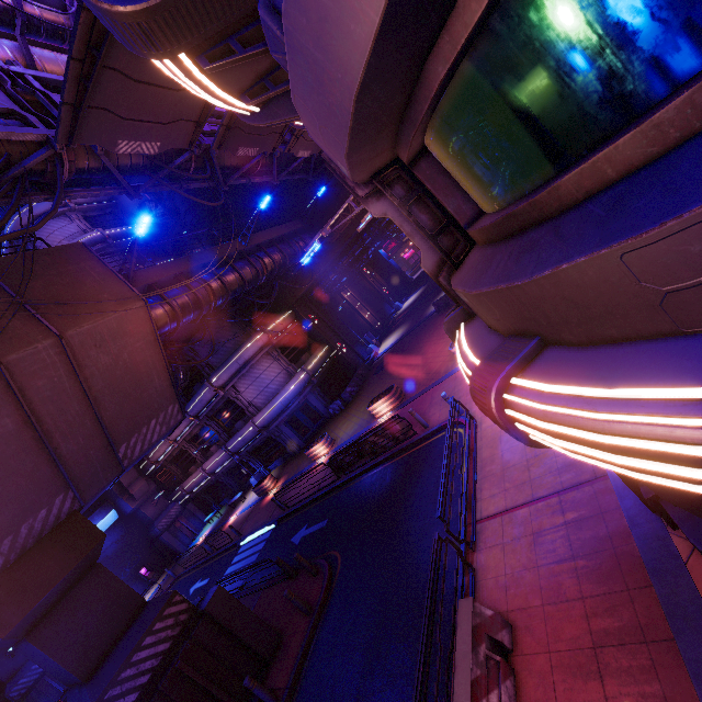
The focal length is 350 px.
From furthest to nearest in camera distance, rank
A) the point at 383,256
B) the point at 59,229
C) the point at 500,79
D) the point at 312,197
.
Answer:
the point at 383,256
the point at 59,229
the point at 312,197
the point at 500,79

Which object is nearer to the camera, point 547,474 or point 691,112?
point 691,112

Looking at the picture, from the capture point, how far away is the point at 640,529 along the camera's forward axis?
19.2 ft

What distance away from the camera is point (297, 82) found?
2.73m

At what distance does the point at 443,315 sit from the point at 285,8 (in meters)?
25.6

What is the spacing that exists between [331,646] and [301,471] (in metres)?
14.9

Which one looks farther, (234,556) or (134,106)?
(234,556)

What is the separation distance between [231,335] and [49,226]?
20.5 metres

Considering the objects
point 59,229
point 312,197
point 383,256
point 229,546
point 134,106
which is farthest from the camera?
point 383,256

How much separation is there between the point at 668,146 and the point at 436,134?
6.11ft

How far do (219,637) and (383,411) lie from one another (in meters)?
12.2

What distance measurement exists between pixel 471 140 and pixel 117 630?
13782 mm

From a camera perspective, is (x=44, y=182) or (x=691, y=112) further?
(x=44, y=182)

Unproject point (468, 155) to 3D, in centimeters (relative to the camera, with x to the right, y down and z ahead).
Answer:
(102, -170, 304)

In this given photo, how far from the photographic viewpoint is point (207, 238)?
94.4ft

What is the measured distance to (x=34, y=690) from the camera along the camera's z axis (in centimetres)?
2383

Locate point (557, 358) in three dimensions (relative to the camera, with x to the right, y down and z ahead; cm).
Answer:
(158, 5, 269)

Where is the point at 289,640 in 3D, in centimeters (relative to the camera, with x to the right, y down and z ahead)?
(-193, 899, 1091)

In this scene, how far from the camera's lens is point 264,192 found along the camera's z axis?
28.7 m

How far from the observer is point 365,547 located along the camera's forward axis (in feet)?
38.9

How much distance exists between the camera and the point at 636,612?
510cm

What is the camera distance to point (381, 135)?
3092 mm

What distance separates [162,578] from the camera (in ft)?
107
